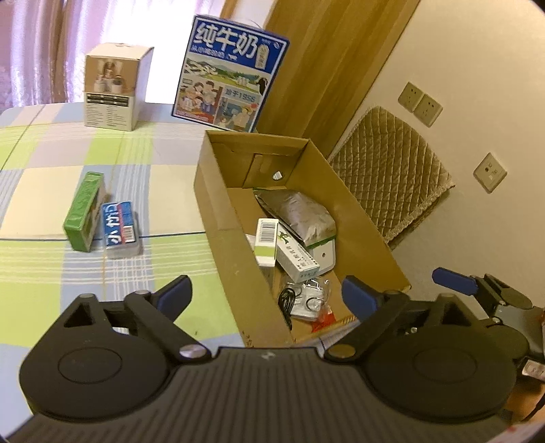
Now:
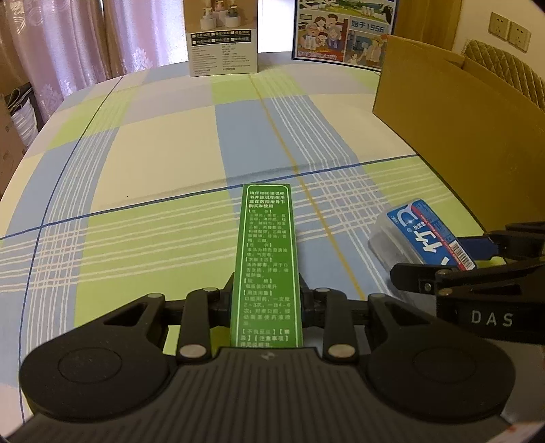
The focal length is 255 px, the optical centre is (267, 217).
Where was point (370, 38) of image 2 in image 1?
[241, 106]
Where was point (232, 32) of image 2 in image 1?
[115, 97]
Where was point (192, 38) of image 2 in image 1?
[87, 97]
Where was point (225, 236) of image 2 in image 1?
[55, 271]
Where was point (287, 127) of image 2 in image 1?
[116, 197]
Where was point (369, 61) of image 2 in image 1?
[236, 126]
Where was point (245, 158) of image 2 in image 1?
hidden
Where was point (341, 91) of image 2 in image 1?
[183, 161]
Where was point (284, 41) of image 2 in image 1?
hidden
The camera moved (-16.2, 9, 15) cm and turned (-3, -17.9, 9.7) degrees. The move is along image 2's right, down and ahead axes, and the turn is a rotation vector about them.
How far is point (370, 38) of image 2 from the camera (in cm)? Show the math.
Match in image 1: (241, 106)
Lens distortion: too large to triangulate
Depth ≈ 43.1 cm
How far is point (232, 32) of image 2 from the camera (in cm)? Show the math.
Match in image 1: (115, 97)
Lens distortion: too large to triangulate
Depth ≈ 36.5 cm
